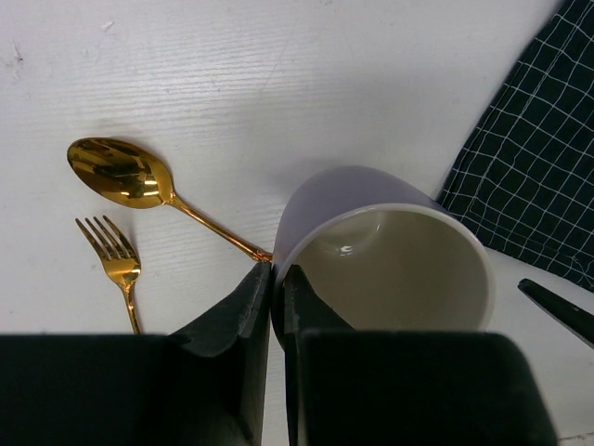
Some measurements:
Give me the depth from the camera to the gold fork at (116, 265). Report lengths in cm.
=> Approximately 27.0 cm.
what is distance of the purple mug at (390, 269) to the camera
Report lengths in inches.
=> Approximately 7.7 in.
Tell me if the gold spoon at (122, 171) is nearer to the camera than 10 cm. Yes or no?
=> No.
